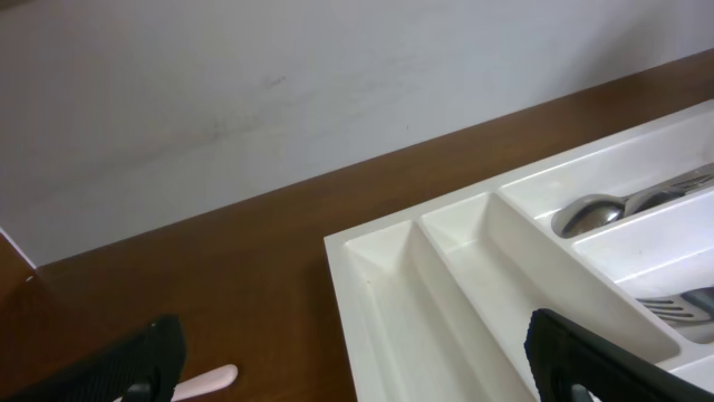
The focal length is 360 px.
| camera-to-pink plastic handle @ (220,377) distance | 30 cm |
